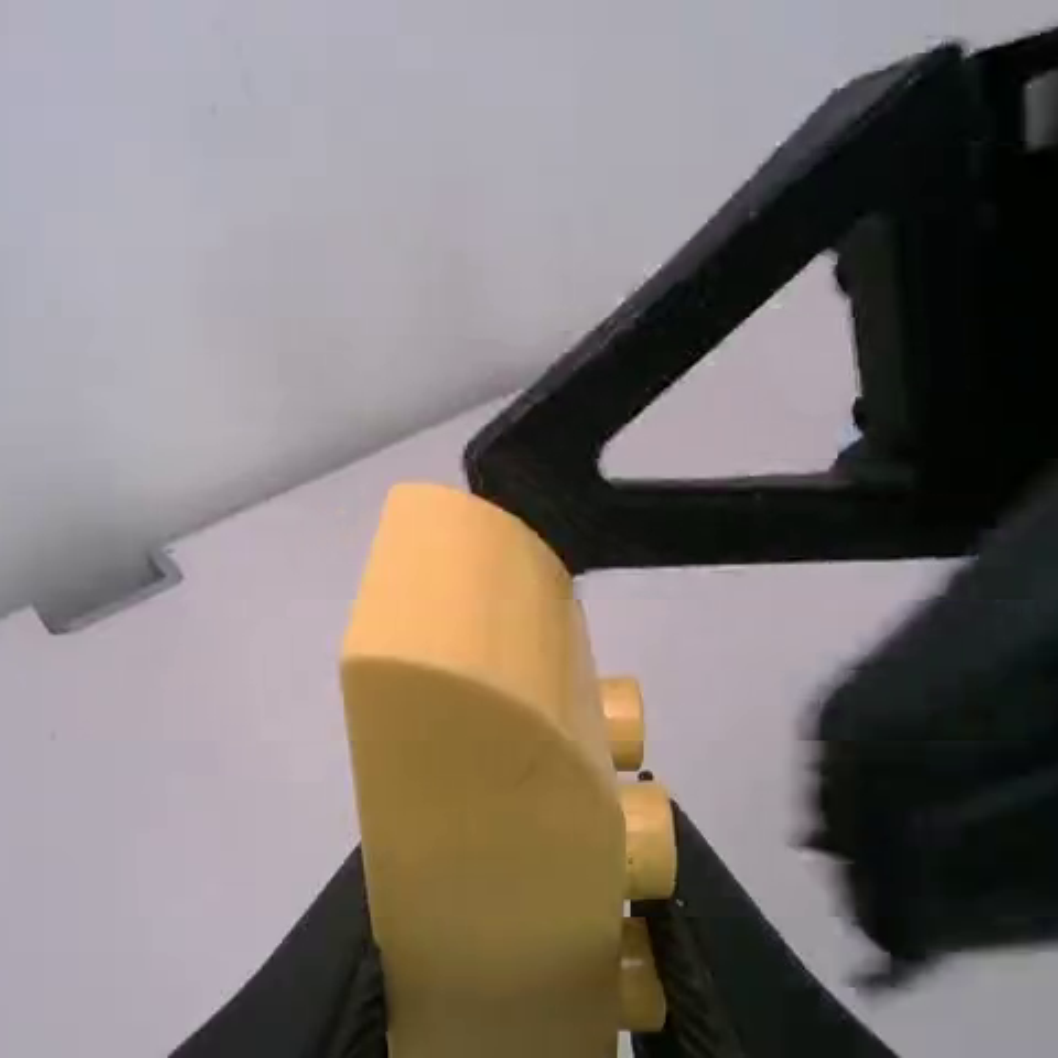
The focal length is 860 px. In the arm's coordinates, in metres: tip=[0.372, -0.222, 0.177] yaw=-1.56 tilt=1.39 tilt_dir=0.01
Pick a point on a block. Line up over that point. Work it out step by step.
Block: pixel (474, 774)
Spot straight below the gripper: (525, 849)
Offset right in the image ≈ -0.004 m
Offset up in the image ≈ -0.016 m, after correcting for the viewing angle (in raw pixels, the point is above the landing spot)
Image right, in the arm's axes = (cos(yaw), sin(yaw)) = (cos(-1.56), sin(-1.56)) = (0.011, -1.000)
Image up, in the arm's axes = (-sin(yaw), cos(yaw)) = (1.000, 0.011)
Move = offset right · image right + offset up · image up = -0.004 · (0.011, -1.000) + (-0.016) · (1.000, 0.011) = (-0.016, 0.004) m
Target = tip + move = (0.372, -0.222) + (-0.016, 0.004) = (0.356, -0.218) m
Distance to move = √((-0.016)² + 0.004²) = 0.016 m
Lined up before moving (within 0.02 m)? 0.016 < 0.02, so yes
